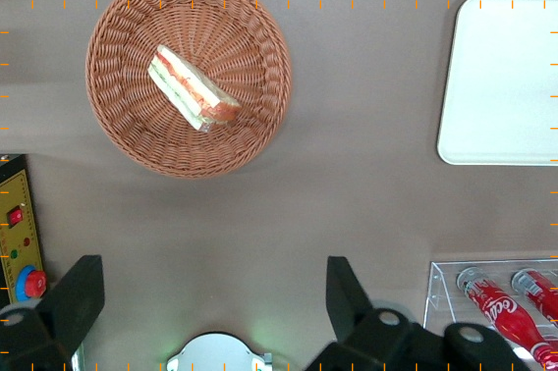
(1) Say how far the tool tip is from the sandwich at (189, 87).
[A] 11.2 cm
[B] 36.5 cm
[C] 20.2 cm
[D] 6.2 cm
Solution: B
